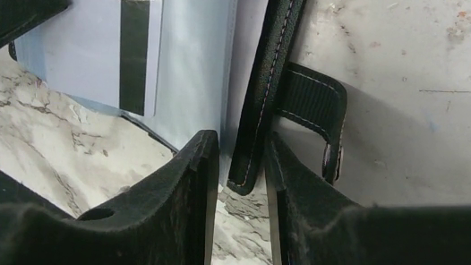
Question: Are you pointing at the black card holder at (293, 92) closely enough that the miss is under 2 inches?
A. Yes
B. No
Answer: A

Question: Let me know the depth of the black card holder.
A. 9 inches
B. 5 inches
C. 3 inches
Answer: B

